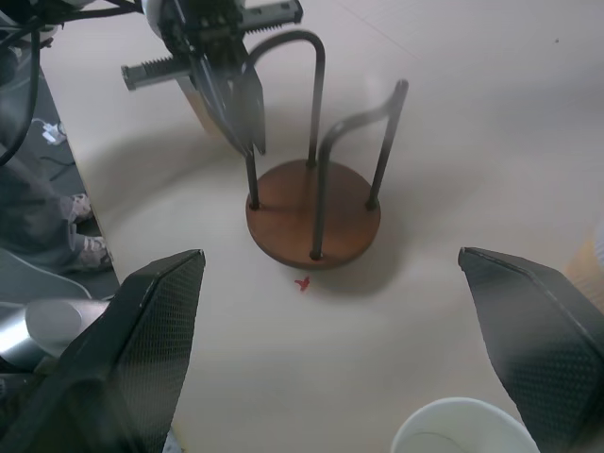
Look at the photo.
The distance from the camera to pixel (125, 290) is 72 millimeters.
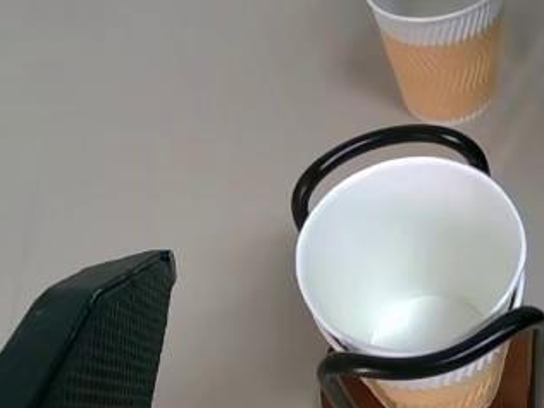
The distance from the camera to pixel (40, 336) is 73 millimeters.
